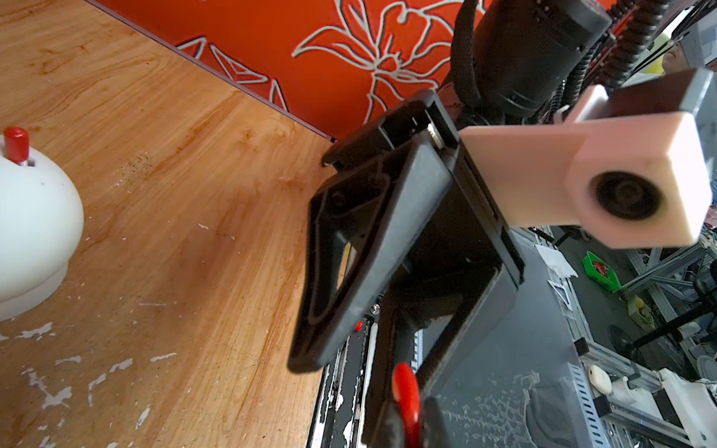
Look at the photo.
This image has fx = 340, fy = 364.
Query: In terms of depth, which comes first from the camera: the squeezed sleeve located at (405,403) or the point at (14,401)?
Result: squeezed sleeve located at (405,403)
